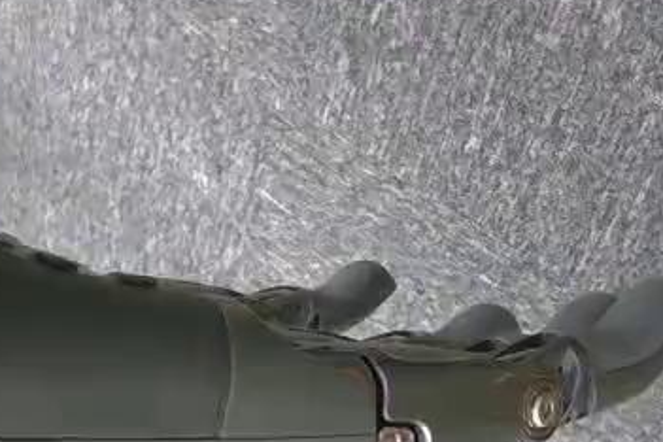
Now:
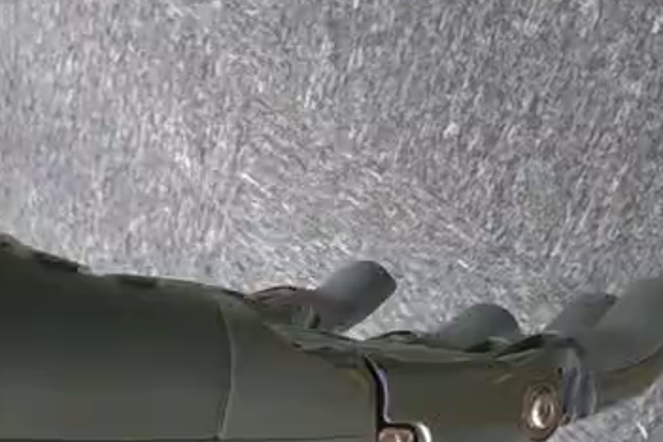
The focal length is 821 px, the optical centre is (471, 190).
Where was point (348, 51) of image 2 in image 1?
[367, 67]
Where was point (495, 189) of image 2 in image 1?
[518, 204]
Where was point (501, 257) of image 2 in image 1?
[525, 273]
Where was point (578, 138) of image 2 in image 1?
[603, 151]
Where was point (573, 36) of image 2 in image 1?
[596, 48]
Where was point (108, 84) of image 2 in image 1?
[125, 102]
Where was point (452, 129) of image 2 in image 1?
[473, 143]
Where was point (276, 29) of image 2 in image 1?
[294, 45]
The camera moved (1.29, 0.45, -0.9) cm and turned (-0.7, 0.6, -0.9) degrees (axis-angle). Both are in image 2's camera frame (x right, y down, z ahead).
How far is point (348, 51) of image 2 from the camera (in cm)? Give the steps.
In image 1: (367, 67)
Lens distortion: small
Corrected for the turn = (367, 67) rotated by (0.7, -0.6, 0.9) degrees = (360, 55)
Shift in x = 360 − 348 = 12 px
Pixels from centre = 360 − 471 = -111 px
Depth = (focal length × move right − pixels from centre × move ahead) / shift = (821 × 1.29 − (-111) × (-0.9)) / 12 = (1059.09 − 99.9) / 12 = 959.19 / 12 = 79.9 cm
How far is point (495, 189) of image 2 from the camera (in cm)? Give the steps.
In image 1: (518, 204)
Lens distortion: small
Corrected for the turn = (518, 204) rotated by (0.7, -0.6, 0.9) degrees = (509, 195)
Shift in x = 509 − 495 = 14 px
Pixels from centre = 509 − 471 = 38 px
Depth = (focal length × move right − pixels from centre × move ahead) / shift = (821 × 1.29 − 38 × (-0.9)) / 14 = (1059.09 − (-34.2)) / 14 = 1093.29 / 14 = 78.1 cm
